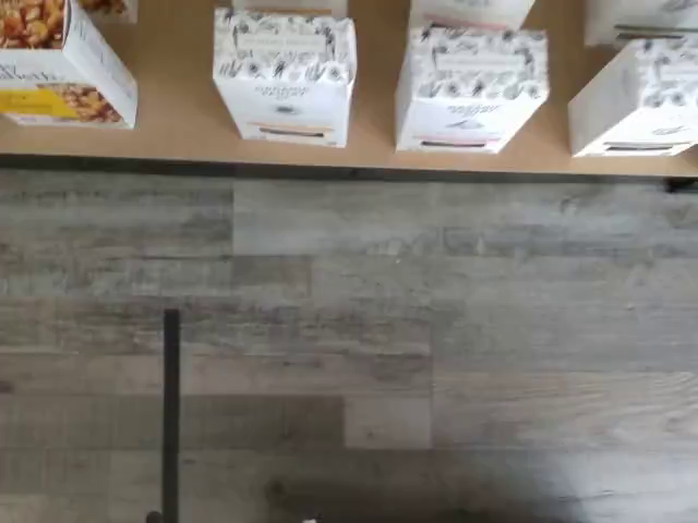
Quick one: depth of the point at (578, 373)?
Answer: Maybe 806 millimeters.
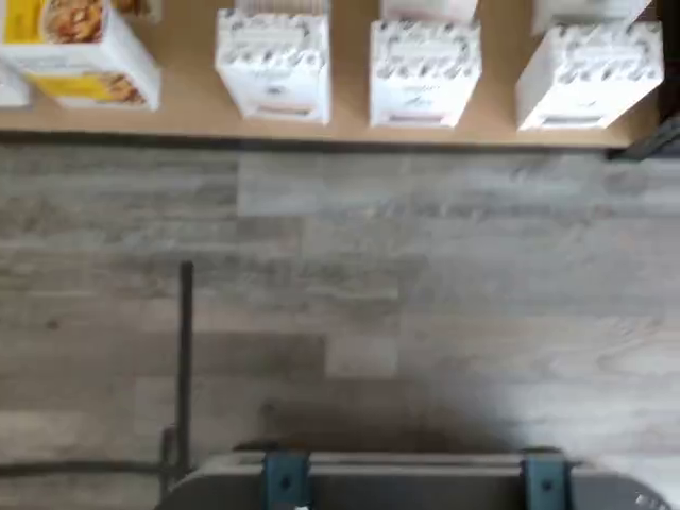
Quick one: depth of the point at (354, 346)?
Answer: Maybe 931 millimeters.
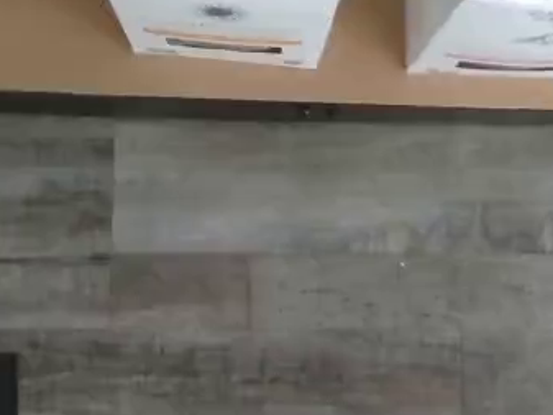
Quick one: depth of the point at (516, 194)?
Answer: Maybe 706 millimeters.
